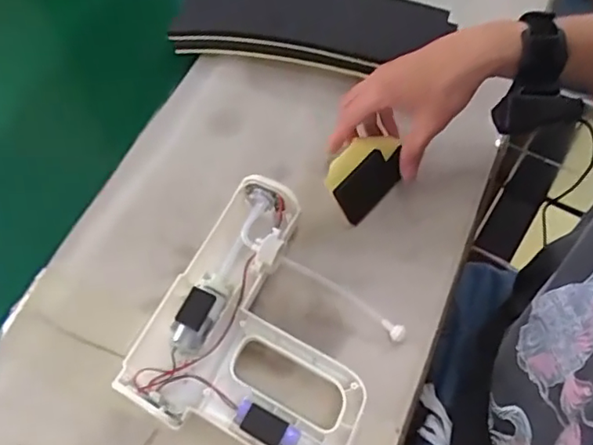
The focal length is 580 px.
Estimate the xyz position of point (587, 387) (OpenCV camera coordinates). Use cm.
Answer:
(17.9, 10.1, 35.5)

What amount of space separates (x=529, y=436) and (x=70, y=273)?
1.322 feet

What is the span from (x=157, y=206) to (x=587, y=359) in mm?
385

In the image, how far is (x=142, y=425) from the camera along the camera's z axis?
45.9 cm

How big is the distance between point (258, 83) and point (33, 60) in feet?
1.631

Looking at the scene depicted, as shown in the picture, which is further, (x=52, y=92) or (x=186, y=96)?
(x=52, y=92)

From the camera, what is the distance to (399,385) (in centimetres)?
46.2

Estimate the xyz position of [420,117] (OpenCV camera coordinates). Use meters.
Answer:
(0.104, -0.089, 0.488)

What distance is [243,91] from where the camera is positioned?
2.011 ft

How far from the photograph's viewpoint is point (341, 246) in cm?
52.7

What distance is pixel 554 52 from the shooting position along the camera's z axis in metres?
0.466

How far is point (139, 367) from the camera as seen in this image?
463mm

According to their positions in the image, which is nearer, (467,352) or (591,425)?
(591,425)

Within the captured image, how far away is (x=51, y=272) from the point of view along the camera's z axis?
0.537 meters

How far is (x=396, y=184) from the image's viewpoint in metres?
0.555

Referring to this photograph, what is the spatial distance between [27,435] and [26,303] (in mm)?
114

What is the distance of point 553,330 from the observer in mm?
393

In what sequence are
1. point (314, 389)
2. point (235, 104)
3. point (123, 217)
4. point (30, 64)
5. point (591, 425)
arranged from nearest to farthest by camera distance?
1. point (591, 425)
2. point (314, 389)
3. point (123, 217)
4. point (235, 104)
5. point (30, 64)

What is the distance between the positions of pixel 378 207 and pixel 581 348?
0.230 meters

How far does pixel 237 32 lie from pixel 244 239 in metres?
0.231

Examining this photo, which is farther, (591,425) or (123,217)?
(123,217)

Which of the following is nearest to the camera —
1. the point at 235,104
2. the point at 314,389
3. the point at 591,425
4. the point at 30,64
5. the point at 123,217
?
the point at 591,425

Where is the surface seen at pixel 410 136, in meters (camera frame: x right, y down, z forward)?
(0.102, -0.076, 0.516)
